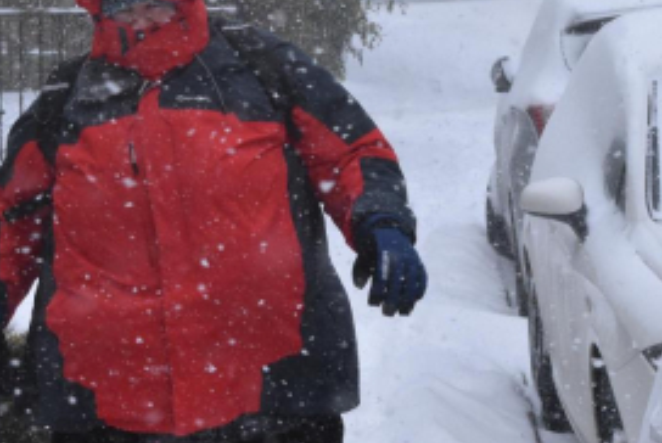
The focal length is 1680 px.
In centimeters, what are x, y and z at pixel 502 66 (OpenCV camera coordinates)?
(102, -92, 994)

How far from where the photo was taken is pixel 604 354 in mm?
4597

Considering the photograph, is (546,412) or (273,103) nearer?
(273,103)

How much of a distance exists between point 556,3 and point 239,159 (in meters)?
6.45

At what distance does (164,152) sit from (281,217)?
0.25 meters

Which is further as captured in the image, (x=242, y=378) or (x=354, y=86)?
(x=354, y=86)

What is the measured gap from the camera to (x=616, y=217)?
500cm

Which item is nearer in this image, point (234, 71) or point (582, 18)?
point (234, 71)

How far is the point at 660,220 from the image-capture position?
4.74 meters

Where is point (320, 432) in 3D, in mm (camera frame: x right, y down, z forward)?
(-20, 393, 3159)

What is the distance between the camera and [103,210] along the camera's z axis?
309 cm

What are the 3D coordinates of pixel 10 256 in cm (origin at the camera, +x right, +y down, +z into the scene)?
(-62, 7, 333)

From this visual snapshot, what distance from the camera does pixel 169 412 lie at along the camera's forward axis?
3050 mm

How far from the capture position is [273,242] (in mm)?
3087

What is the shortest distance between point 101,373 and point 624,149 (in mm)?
2479

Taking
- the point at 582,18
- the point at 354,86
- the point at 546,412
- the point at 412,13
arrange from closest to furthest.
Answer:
the point at 546,412, the point at 582,18, the point at 354,86, the point at 412,13

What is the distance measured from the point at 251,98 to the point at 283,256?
0.31 metres

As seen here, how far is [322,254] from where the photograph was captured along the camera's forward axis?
10.4 feet

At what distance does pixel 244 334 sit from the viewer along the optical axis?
307 cm

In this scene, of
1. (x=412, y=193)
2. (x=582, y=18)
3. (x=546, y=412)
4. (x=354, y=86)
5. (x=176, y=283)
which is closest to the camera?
(x=176, y=283)

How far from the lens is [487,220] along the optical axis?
35.7 feet

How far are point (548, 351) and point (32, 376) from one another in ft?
9.89

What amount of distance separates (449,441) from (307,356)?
113 inches
